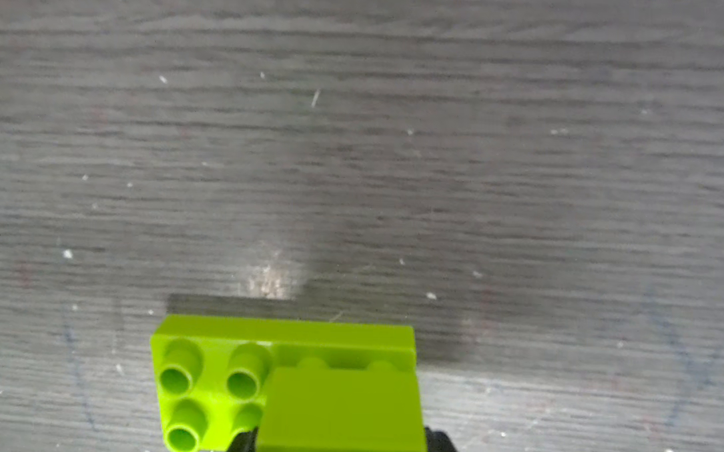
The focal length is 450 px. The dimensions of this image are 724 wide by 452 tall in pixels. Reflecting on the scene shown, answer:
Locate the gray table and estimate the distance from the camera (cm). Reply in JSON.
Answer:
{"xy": [564, 73], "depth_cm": 8.7}

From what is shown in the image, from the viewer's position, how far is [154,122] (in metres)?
0.098

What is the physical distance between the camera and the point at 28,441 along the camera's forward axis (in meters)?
0.135

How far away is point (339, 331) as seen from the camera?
107 millimetres

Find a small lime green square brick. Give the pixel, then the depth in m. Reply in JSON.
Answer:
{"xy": [341, 414], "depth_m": 0.093}

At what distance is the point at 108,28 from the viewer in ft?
0.301

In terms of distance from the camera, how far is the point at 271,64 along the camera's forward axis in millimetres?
91

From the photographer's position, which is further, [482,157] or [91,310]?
[91,310]

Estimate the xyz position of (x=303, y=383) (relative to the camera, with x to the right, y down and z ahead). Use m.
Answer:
(-0.013, 0.031, 0.098)

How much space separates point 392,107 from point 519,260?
0.140ft

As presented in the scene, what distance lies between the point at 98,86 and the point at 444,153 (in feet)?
0.251

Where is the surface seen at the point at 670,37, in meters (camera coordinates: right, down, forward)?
(0.058, -0.033, 0.083)

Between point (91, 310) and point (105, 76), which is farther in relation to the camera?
point (91, 310)

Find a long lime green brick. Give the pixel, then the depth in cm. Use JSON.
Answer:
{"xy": [217, 376], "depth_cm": 10.4}

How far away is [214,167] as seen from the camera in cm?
10.0

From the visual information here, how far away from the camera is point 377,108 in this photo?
93 mm

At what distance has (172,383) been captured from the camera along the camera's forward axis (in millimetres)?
104

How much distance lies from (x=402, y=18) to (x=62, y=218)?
0.091m

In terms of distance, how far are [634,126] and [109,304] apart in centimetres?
12.8
